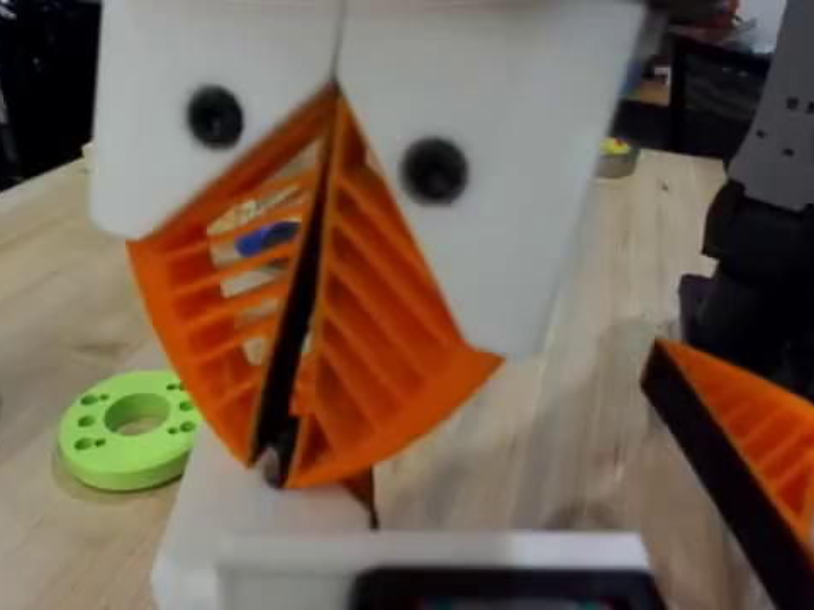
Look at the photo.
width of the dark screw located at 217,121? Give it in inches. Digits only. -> 0.4
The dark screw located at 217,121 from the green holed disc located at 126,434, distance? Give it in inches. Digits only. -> 11.9
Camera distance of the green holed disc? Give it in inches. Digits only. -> 15.0
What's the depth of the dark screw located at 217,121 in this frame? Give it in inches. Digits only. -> 5.0
